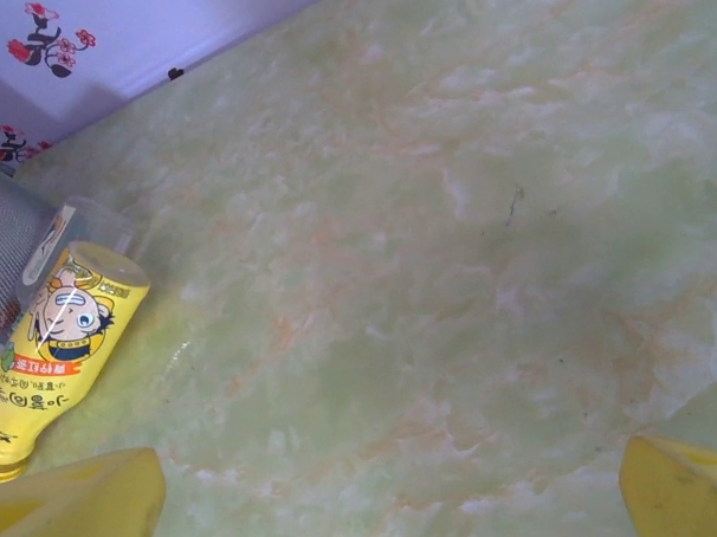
Give the along-axis distance from the fingertip plane to the yellow bottle at <66, 331>. (Unit: cm)
22.2 cm
So is the yellow bottle at <66, 331> left of the fingers, or right of them?
Left
